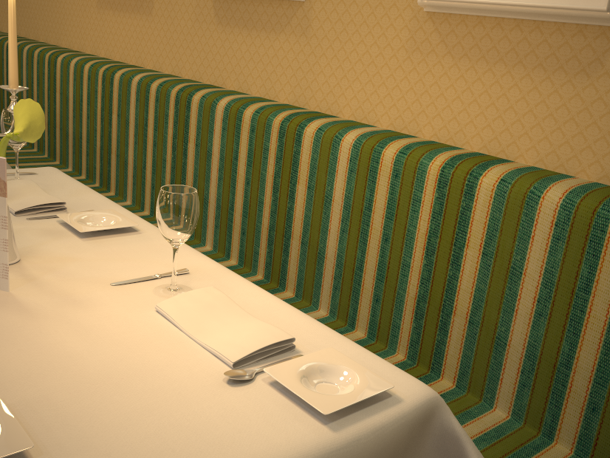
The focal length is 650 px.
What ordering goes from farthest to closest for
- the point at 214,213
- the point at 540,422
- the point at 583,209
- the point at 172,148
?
the point at 172,148 → the point at 214,213 → the point at 540,422 → the point at 583,209

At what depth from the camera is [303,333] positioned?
1.29 metres

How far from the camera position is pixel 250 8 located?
2803 mm

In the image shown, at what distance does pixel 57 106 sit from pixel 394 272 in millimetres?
2775

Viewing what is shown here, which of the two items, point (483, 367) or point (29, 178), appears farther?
point (29, 178)

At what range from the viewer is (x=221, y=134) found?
2.75m

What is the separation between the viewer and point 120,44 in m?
3.73

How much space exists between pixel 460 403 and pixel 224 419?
1079mm

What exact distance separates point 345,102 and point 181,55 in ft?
3.90

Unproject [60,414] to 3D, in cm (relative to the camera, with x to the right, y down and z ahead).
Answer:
(-35, 27, 96)

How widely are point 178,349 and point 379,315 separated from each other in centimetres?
110

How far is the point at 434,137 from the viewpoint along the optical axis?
2144 mm

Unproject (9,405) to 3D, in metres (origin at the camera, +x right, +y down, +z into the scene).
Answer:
(-0.43, 0.26, 0.97)

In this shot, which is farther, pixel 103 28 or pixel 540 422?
pixel 103 28

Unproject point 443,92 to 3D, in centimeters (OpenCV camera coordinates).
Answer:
(45, -44, 210)

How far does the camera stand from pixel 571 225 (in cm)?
163

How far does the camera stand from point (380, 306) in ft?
7.09

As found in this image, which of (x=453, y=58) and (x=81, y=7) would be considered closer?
(x=453, y=58)

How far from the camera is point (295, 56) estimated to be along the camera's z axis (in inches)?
103

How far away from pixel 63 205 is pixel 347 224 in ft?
2.97

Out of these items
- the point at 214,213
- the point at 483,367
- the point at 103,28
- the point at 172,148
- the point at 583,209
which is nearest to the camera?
the point at 583,209

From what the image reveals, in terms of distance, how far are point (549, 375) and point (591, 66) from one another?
833 millimetres

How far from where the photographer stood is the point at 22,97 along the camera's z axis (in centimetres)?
447
